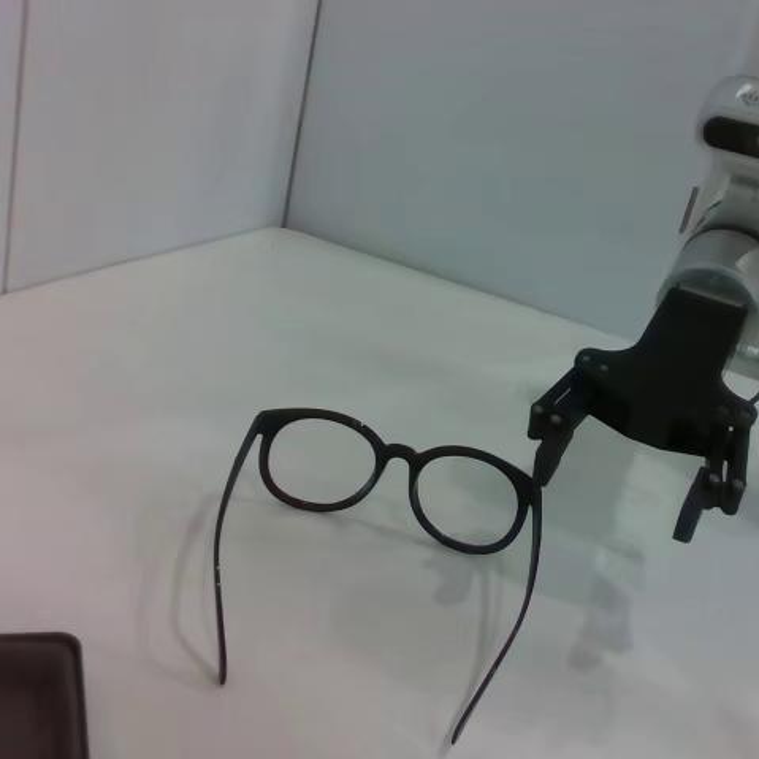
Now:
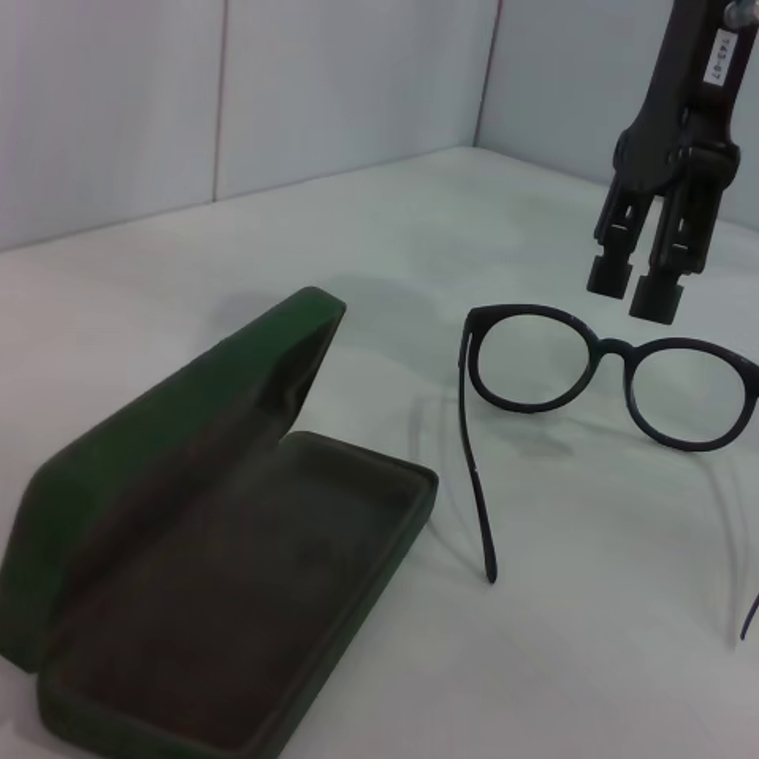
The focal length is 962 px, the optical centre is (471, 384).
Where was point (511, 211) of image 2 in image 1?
[317, 297]
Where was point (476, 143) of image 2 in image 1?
[284, 224]
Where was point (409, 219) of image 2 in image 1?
[213, 308]
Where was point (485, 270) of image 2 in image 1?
[289, 361]
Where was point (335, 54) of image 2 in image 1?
[134, 146]
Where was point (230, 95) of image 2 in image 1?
[22, 189]
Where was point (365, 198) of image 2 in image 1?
[167, 286]
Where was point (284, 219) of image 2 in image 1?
[80, 311]
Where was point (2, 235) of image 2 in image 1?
out of view
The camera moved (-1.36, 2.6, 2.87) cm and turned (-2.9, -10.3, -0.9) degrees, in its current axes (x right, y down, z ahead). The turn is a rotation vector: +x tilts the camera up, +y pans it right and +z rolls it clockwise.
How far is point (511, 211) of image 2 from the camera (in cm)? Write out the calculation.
Match in image 1: (317, 297)
Lens distortion: small
Corrected for the turn = (317, 297) rotated by (2.9, 10.3, 0.9) degrees = (493, 248)
Disparity in y = 248 − 211 = 37 px
Pixels from centre = 248 − 384 = -136 px
Depth = (focal length × move down − pixels from centre × move ahead) ÷ disparity = (962 × 2.6 − (-136) × 2.87) ÷ 37 = (2501.2 − (-390.32)) ÷ 37 = 2891.52 ÷ 37 = 78.1 cm
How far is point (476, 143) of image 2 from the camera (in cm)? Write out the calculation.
Match in image 1: (284, 224)
Lens distortion: small
Corrected for the turn = (284, 224) rotated by (2.9, 10.3, 0.9) degrees = (461, 175)
Disparity in y = 175 − 143 = 32 px
Pixels from centre = 175 − 384 = -209 px
Depth = (focal length × move down − pixels from centre × move ahead) ÷ disparity = (962 × 2.6 − (-209) × 2.87) ÷ 32 = (2501.2 − (-599.83)) ÷ 32 = 3101.03 ÷ 32 = 96.9 cm
